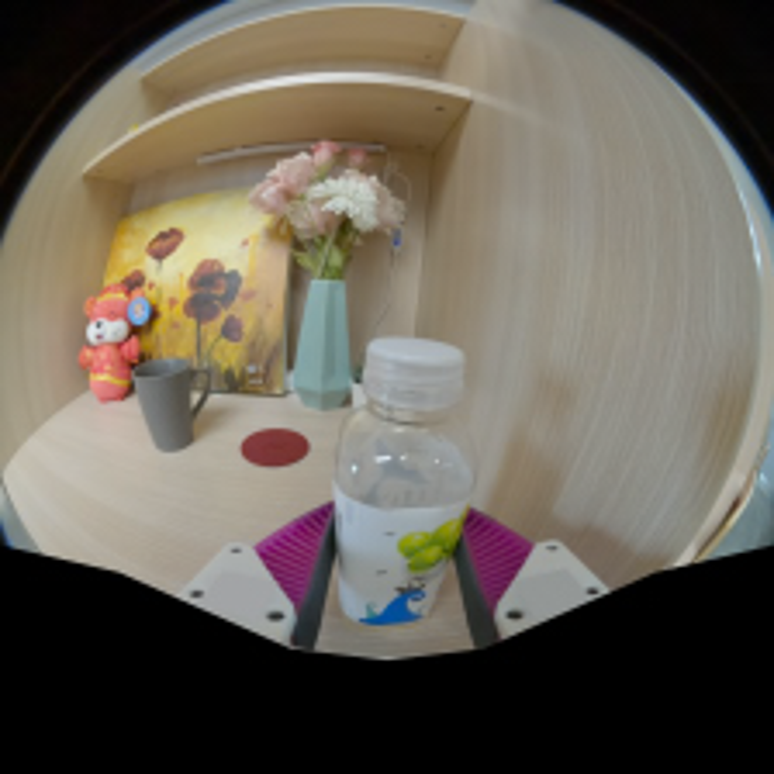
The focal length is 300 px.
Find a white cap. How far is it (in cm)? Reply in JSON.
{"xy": [416, 374], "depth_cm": 10.1}
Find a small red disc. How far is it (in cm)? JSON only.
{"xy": [267, 447], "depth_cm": 35.6}
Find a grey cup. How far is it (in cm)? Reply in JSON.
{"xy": [164, 388], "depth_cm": 27.4}
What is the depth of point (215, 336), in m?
0.473
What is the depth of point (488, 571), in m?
0.089
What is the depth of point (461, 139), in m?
0.314
